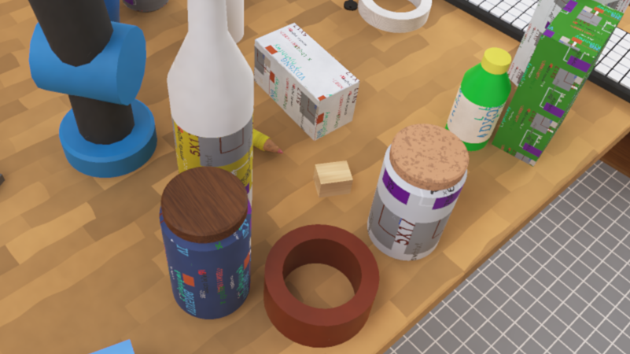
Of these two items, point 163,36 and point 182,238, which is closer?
point 182,238

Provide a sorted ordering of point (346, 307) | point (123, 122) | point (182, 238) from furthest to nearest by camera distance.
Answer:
point (123, 122)
point (346, 307)
point (182, 238)

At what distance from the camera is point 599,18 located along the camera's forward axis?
68.1cm

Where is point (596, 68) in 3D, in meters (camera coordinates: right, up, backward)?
(0.390, 0.151, -0.877)

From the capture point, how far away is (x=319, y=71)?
74.7cm

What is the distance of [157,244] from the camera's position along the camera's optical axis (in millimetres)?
661

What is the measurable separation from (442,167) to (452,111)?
8.12 inches

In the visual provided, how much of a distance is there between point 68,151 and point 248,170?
0.692ft

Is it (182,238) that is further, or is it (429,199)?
(429,199)

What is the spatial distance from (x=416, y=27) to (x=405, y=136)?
371 mm

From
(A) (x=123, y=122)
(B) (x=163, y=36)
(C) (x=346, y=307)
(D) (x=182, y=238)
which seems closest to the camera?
(D) (x=182, y=238)

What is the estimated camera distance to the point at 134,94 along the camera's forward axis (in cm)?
65.5

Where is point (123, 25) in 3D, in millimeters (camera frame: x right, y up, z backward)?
(-189, 149, -619)

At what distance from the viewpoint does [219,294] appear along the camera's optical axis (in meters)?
0.573

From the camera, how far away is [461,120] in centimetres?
75.3

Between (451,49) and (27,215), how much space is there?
59.7 cm

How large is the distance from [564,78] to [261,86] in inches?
14.36

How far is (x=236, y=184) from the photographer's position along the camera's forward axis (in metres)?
0.531

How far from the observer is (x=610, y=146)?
2.734ft

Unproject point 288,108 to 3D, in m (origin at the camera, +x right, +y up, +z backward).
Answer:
(-0.033, 0.085, -0.786)

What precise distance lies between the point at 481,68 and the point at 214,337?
1.339ft

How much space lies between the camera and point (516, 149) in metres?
0.774
